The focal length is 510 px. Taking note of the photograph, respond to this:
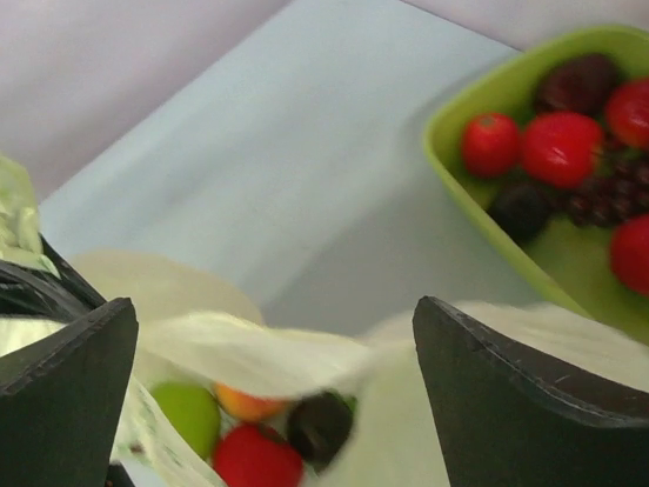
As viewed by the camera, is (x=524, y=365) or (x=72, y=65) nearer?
(x=524, y=365)

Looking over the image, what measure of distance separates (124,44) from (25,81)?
0.505 ft

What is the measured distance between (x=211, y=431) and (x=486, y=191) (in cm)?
39.5

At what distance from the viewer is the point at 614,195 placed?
528 mm

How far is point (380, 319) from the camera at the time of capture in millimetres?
545

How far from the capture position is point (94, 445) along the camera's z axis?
10.9cm

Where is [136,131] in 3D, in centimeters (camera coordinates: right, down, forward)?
(-29.4, -17.5, 76.5)

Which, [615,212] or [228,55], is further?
[228,55]

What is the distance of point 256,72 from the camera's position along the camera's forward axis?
77.8 cm

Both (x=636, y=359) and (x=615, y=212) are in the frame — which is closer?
(x=636, y=359)

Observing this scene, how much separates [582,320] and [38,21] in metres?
0.720

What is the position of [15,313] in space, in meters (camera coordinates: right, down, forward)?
(-0.149, 0.034, 0.230)

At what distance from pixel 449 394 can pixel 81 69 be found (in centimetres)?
76.5

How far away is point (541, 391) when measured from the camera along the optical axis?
0.271 ft

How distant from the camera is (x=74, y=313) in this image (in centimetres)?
22.2

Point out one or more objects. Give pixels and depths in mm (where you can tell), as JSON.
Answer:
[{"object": "dark plum", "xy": [319, 427]}, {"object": "green apple", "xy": [188, 415], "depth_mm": 472}, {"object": "red apple", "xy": [259, 468], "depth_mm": 442}]

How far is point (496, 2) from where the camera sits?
67.8cm

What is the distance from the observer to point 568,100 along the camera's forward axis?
22.42 inches
